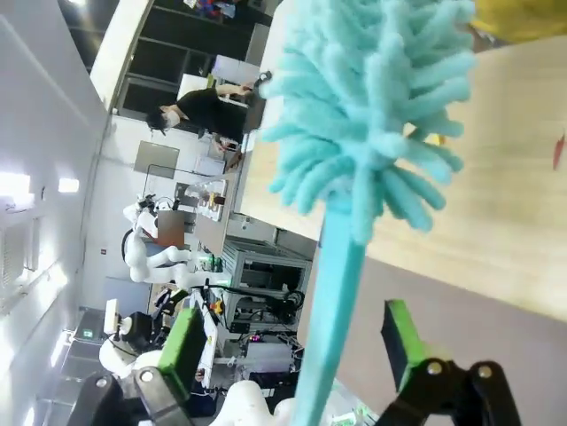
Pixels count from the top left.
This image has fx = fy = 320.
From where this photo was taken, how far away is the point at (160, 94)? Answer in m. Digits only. 4.58
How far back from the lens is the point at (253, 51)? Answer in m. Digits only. 4.56
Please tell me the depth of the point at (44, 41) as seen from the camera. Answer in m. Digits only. 1.91
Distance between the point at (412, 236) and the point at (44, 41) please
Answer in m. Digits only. 3.14
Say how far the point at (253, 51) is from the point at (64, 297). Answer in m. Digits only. 4.80
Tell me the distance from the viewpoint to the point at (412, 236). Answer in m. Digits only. 0.27
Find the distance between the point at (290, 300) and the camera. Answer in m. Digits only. 2.42
